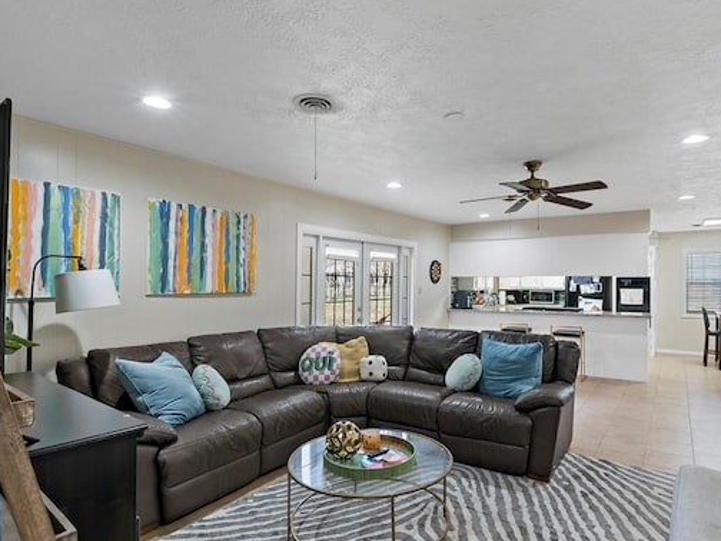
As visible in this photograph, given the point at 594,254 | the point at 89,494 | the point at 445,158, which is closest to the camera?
the point at 89,494

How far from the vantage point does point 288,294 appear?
4.99 meters

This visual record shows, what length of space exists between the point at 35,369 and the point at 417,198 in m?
4.06

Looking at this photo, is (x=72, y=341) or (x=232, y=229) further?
(x=232, y=229)

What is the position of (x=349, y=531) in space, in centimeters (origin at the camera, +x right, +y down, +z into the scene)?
(-5, 145, 250)

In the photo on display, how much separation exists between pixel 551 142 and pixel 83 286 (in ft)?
10.8

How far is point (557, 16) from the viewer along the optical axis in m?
1.75

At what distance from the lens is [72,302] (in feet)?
9.22

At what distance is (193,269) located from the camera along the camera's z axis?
408 cm

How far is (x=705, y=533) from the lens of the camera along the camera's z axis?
1578 millimetres

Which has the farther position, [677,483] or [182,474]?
[182,474]

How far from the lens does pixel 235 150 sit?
12.5 ft

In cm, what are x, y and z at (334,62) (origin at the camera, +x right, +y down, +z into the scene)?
(-12, -101, 223)

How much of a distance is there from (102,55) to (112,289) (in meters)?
1.36

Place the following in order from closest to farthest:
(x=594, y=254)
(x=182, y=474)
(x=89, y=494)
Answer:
(x=89, y=494), (x=182, y=474), (x=594, y=254)

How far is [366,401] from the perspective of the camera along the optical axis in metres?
3.94

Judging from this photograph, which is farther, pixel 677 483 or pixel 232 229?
pixel 232 229

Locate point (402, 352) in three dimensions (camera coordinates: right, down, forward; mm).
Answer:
(434, 828, 4512)

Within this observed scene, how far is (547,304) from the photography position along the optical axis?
7.31 m

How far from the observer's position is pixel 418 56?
2.14m

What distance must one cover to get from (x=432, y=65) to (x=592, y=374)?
5.89 meters

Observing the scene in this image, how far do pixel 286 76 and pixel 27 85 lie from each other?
1451mm

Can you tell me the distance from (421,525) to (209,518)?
1239mm
